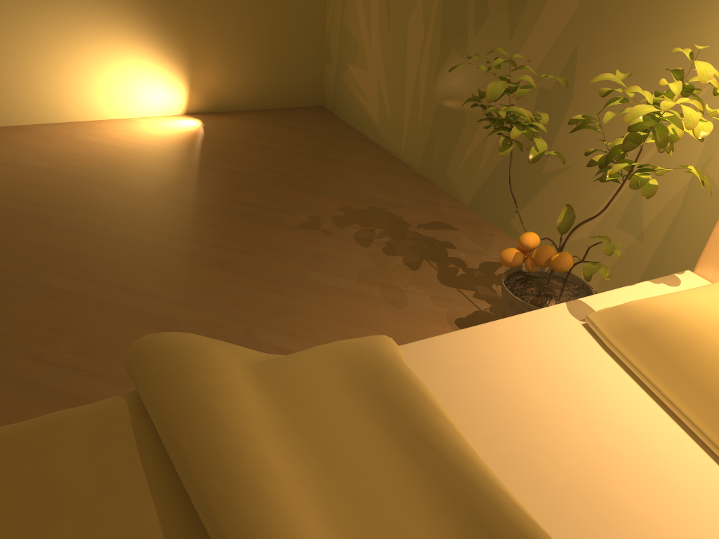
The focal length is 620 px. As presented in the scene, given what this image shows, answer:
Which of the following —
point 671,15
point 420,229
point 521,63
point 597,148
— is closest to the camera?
point 671,15

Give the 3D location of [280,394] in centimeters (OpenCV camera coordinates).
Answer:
(-14, 22, 107)

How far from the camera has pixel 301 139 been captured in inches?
136

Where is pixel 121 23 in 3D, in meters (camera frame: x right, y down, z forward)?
(-1.25, -1.30, 3.29)

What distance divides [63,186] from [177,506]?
7.28 feet

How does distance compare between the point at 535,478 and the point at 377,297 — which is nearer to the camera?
the point at 535,478

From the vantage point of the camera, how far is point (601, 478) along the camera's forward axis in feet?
3.32

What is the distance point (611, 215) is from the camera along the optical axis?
2.12 metres

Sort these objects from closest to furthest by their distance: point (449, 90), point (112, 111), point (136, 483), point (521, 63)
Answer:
point (136, 483) → point (521, 63) → point (449, 90) → point (112, 111)

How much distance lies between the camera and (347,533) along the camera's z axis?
839 mm

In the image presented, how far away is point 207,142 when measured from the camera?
330 centimetres

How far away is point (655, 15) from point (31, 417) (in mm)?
2052

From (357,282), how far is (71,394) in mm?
982

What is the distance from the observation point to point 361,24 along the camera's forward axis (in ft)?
11.2

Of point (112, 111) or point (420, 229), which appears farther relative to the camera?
point (112, 111)

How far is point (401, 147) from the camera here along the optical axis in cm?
326

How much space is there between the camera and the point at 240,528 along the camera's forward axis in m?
0.76

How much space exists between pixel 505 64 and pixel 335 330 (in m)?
1.30

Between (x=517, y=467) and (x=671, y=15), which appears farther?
(x=671, y=15)

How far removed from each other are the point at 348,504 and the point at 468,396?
0.36m

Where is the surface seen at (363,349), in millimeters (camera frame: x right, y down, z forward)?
(7, 149, 1163)

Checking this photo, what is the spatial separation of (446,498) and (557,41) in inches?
72.1

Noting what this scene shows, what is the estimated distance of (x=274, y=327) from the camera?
1938 mm
